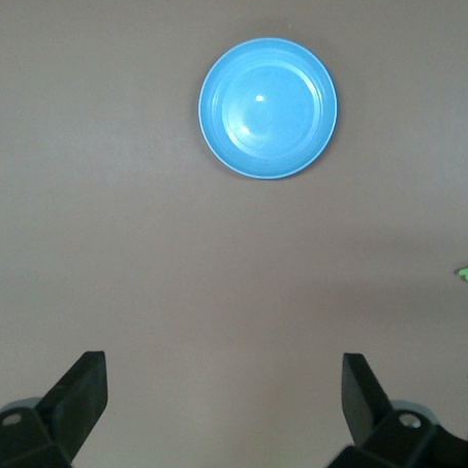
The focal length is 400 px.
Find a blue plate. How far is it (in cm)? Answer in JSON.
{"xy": [268, 106], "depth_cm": 59.1}
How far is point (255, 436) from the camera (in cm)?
65.1
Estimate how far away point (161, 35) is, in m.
0.596
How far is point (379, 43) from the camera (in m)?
0.583
